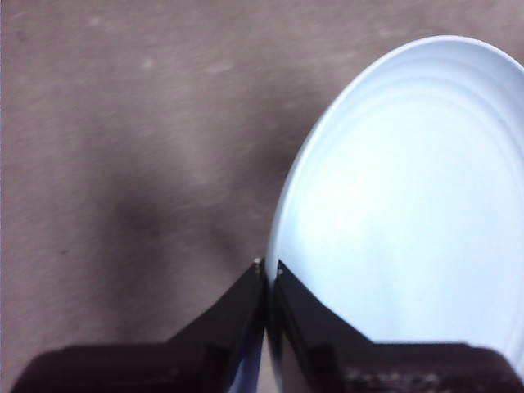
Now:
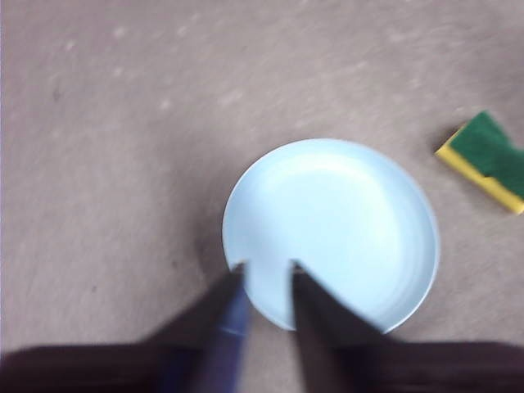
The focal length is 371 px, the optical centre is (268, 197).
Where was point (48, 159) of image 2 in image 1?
[12, 107]
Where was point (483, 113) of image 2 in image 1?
hidden
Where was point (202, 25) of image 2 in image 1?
out of view
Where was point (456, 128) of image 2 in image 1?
hidden
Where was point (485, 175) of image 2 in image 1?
hidden
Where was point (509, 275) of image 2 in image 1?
hidden
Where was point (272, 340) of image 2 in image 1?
hidden
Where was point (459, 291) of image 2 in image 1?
hidden
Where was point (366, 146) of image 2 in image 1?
hidden
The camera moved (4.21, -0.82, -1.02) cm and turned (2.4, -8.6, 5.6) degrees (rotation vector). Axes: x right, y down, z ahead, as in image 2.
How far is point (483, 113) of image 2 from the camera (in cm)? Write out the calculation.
Match in image 1: hidden, so can't triangulate
Estimated depth ~ 40.7 cm
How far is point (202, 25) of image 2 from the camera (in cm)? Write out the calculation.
Match in image 1: out of view, so can't triangulate
Estimated depth ~ 52.1 cm
